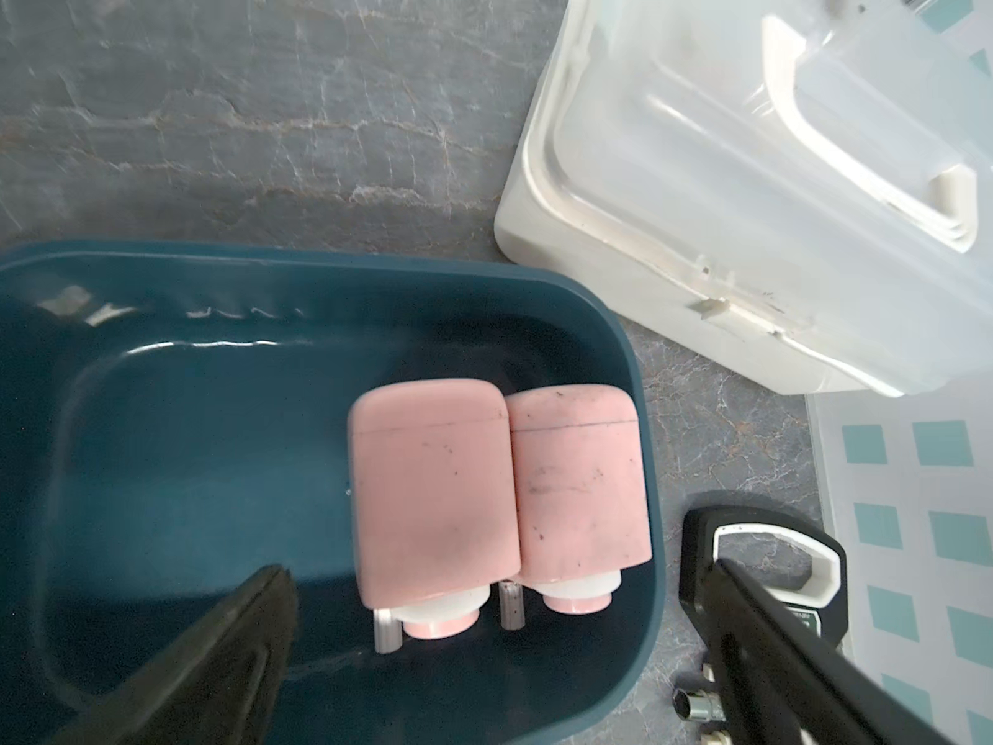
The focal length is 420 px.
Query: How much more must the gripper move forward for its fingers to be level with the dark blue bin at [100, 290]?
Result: Approximately 0.073 meters.
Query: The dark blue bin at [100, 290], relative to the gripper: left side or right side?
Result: Left.
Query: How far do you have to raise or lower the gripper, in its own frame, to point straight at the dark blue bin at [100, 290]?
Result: Up: 0.045 meters.
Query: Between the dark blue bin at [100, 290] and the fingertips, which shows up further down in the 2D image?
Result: The fingertips.
